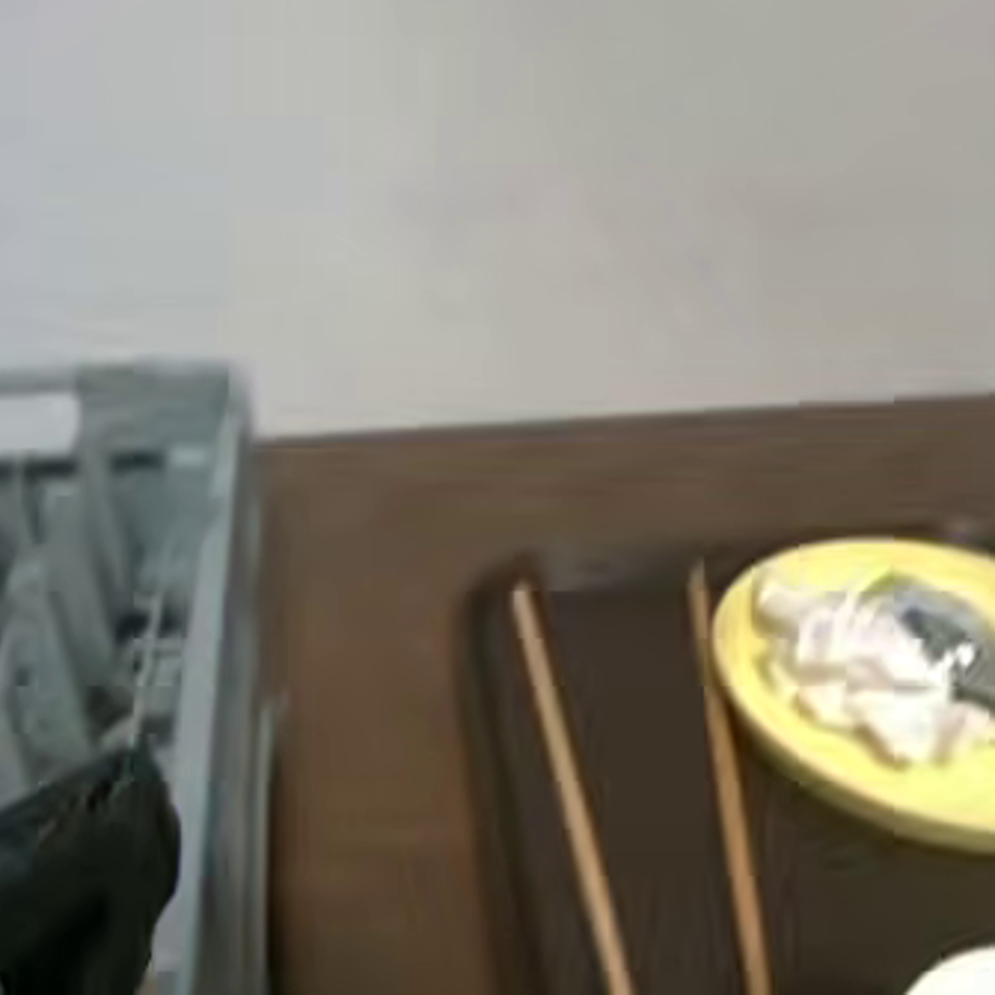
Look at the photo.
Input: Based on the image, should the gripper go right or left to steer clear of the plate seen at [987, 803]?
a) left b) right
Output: a
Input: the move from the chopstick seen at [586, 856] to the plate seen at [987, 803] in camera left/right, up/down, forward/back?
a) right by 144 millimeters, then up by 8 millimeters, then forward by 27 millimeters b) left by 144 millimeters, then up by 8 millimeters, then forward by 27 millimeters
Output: a
